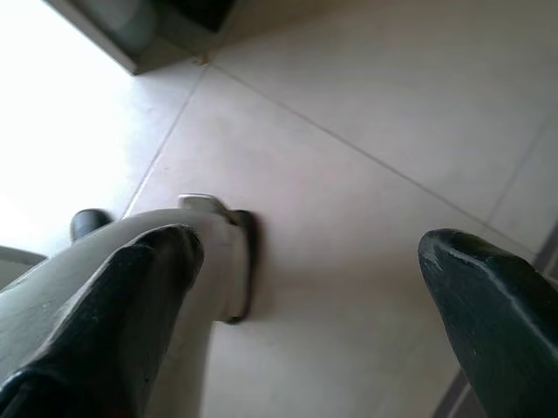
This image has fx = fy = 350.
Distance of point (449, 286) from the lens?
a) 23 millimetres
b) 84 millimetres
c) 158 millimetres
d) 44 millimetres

b)

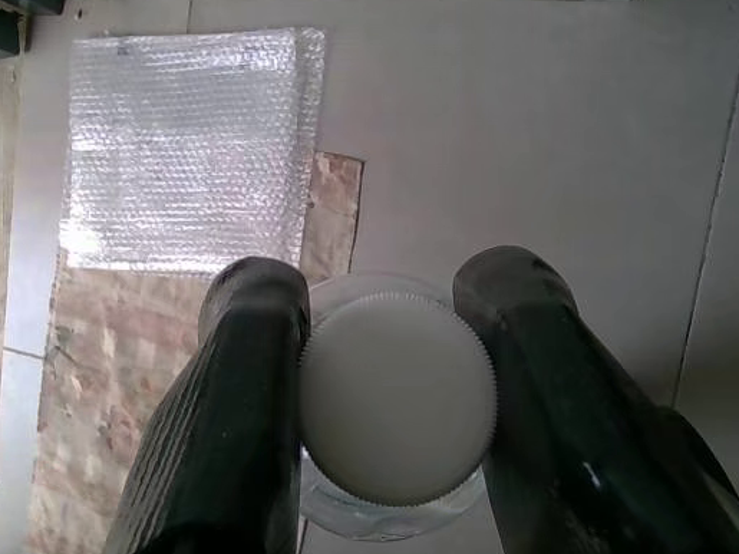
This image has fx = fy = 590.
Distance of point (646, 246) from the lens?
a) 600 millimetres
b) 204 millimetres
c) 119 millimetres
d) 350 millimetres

a)

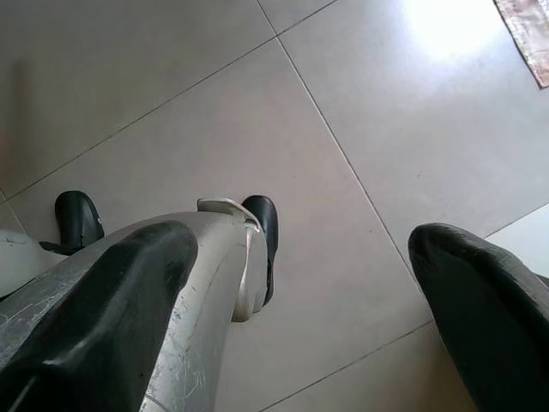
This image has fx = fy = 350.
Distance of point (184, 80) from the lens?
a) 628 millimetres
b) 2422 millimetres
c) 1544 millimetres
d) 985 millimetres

a)

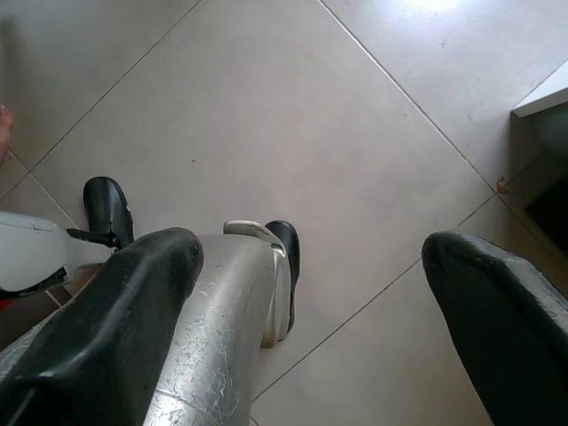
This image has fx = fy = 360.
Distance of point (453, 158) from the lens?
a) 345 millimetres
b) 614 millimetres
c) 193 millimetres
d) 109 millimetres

b)

